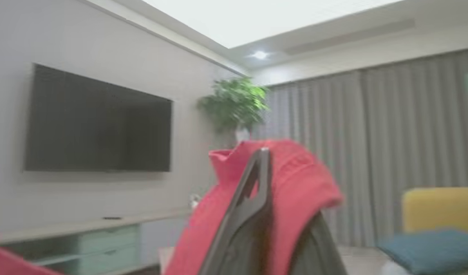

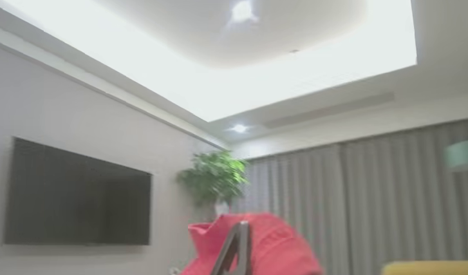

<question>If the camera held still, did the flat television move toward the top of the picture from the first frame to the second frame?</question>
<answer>no</answer>
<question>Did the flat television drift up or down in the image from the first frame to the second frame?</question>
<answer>down</answer>
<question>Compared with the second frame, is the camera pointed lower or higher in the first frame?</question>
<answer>lower</answer>
